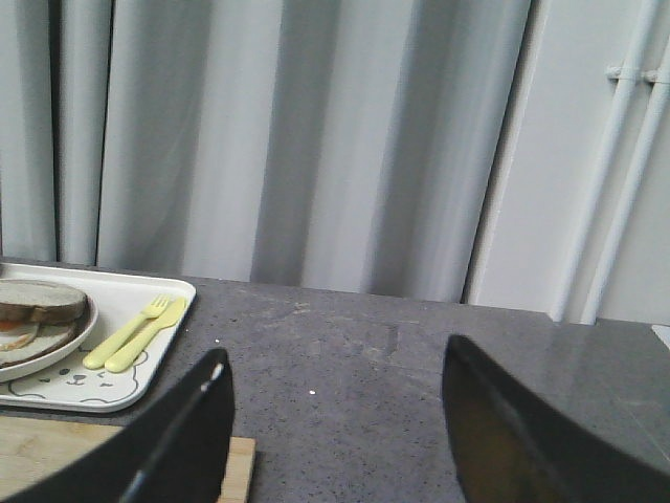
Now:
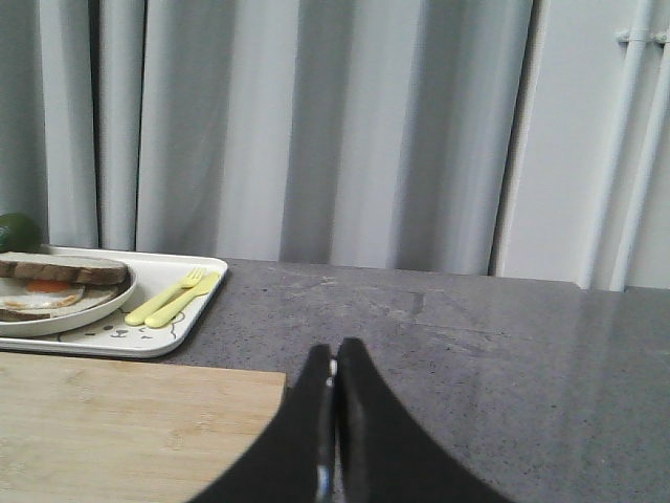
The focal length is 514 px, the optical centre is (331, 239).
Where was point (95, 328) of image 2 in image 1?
[50, 372]
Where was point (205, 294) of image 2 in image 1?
[171, 327]
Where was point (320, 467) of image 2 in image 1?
on the gripper
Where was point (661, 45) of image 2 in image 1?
[650, 84]
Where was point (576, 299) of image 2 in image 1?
[548, 334]
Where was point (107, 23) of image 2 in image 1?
[69, 22]
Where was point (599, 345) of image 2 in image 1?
[570, 393]
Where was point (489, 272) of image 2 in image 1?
[463, 298]
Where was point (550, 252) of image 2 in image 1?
[525, 282]
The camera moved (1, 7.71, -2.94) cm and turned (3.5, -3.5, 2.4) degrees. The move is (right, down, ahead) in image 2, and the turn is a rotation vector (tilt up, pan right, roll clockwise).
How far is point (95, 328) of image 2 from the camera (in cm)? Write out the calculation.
Same point in image 1: (50, 372)
Lens distortion: small
With the camera's turn undone = (50, 372) rotated by (-3.5, 3.5, -2.4) degrees = (91, 412)
Shift in y = 412 − 328 = 84 px
Pixels from centre = 412 − 239 = 173 px
Depth = (focal length × move down − pixels from centre × move ahead) ÷ shift = (514 × 7.71 − 173 × (-2.94)) ÷ 84 = (3962.94 − (-508.62)) ÷ 84 = 4471.56 ÷ 84 = 53.2 cm
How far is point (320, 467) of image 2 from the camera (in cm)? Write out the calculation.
Same point in image 1: it moves with the camera, so can't triangulate
Depth ≈ 6.8 cm
